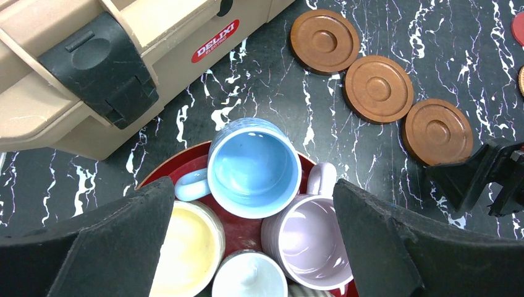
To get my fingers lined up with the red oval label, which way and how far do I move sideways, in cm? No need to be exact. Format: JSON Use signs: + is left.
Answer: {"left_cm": 5}
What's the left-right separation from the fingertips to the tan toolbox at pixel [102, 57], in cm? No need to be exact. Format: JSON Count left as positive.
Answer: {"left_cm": 9}
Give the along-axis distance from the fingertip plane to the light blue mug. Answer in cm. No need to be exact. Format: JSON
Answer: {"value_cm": 10}
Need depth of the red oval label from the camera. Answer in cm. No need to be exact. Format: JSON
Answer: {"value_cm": 31}
